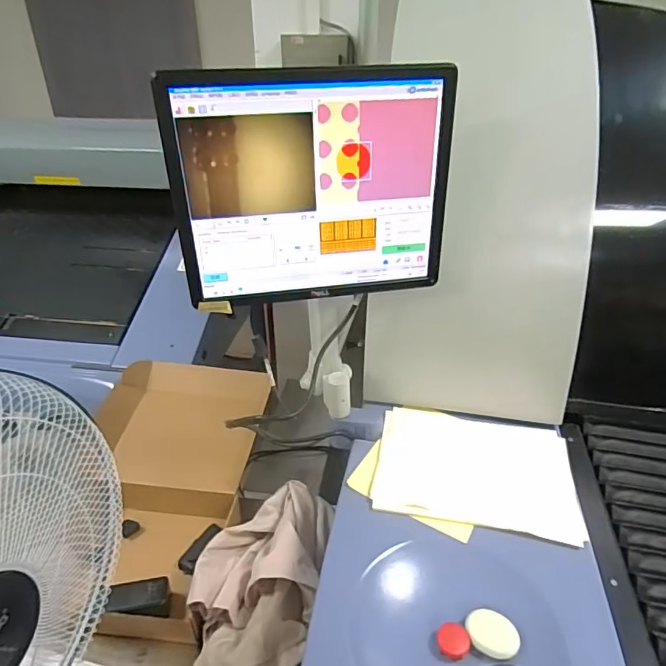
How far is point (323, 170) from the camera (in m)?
0.635
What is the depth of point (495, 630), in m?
0.591
